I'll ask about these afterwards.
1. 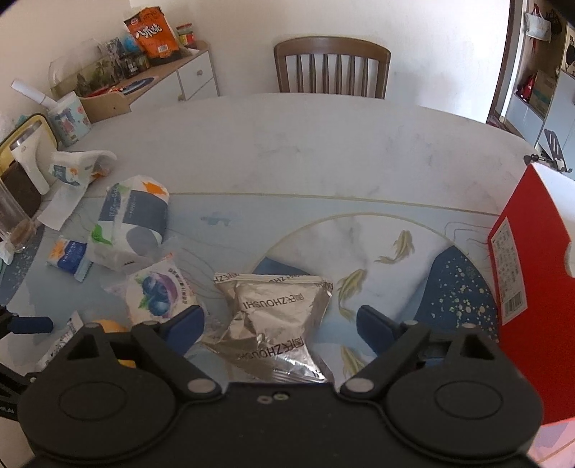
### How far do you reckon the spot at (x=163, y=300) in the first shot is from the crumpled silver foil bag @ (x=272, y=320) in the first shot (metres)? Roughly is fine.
About 0.08 m.

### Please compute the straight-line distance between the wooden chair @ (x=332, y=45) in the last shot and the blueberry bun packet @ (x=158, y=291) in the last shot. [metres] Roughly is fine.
Best guess: 1.06 m.

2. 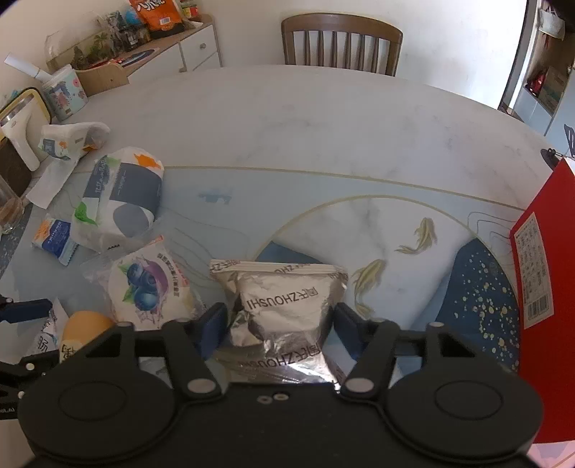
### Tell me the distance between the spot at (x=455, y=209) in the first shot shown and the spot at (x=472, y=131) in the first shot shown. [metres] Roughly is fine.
Estimated: 0.26 m.

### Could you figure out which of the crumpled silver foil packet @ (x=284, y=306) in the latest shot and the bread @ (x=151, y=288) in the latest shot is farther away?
That's the bread.

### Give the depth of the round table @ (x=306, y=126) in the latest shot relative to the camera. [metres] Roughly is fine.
0.30 m from the camera.

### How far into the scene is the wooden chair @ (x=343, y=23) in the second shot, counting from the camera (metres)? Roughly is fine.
0.72 m from the camera.

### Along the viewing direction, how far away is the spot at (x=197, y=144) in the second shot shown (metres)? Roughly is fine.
Maybe 0.30 m.

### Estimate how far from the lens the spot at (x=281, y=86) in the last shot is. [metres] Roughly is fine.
Roughly 0.37 m from the viewpoint.

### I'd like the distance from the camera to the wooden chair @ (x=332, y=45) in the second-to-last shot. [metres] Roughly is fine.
The depth is 0.81 m.

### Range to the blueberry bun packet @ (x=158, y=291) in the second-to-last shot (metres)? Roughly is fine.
I'd estimate 0.19 m.

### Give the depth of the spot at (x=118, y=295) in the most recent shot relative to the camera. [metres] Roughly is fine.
It's 0.15 m away.

